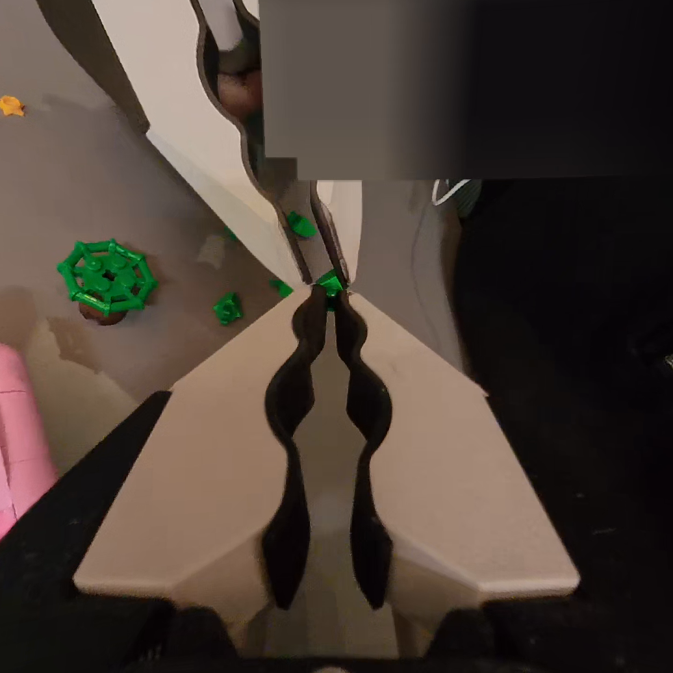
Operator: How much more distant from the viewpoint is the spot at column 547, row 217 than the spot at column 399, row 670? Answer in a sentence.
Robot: The depth of the spot at column 547, row 217 exceeds that of the spot at column 399, row 670 by 17.8 centimetres.
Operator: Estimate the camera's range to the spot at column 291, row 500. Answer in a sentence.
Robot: Relative to the camera, the spot at column 291, row 500 sits at a depth of 7.5 centimetres.
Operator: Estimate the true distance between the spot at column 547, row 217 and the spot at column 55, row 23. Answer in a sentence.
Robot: The direct distance between the spot at column 547, row 217 and the spot at column 55, row 23 works out to 19.3 centimetres.
